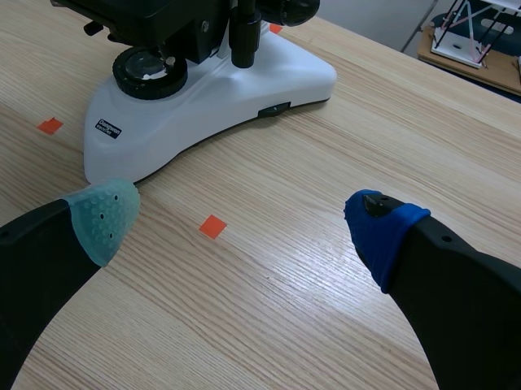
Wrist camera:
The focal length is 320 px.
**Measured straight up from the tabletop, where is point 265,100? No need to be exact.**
Its height is 4 cm.

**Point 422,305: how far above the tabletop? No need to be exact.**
Its height is 20 cm.

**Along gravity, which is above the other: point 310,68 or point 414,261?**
Point 414,261 is higher.

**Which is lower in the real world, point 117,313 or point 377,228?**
Point 117,313 is lower.

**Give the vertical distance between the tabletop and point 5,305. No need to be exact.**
It's 20 cm up.

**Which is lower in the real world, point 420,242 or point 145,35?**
It's point 145,35.

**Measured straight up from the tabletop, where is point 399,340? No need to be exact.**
It's 0 cm up.

